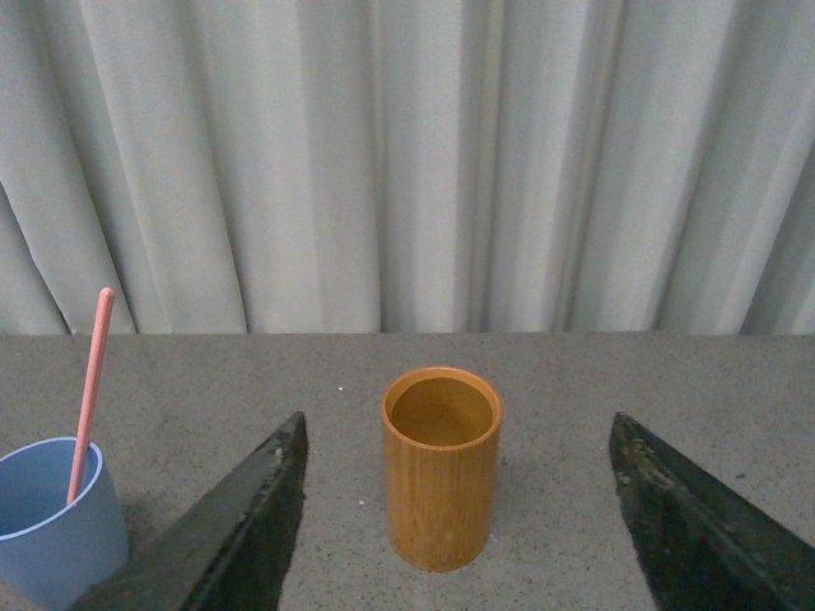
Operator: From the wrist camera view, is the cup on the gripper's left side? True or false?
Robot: True.
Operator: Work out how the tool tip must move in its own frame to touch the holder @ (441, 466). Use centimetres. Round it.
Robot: Right: 1 cm; down: 17 cm; forward: 14 cm.
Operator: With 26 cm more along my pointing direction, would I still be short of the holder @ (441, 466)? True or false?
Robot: False.
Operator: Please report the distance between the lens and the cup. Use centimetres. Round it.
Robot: 29 cm.
